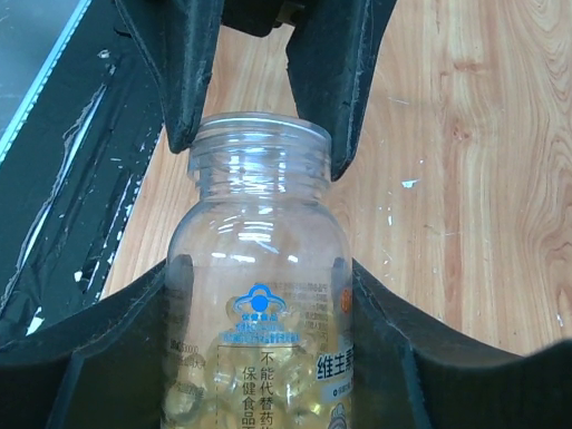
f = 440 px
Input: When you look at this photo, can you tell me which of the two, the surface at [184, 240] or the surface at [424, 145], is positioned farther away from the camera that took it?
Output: The surface at [424, 145].
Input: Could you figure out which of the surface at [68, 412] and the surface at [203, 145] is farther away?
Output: The surface at [203, 145].
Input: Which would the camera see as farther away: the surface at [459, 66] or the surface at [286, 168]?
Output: The surface at [459, 66].
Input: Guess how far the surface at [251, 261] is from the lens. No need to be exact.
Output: 10 cm.
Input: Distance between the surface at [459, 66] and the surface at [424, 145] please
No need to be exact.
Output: 12 cm.
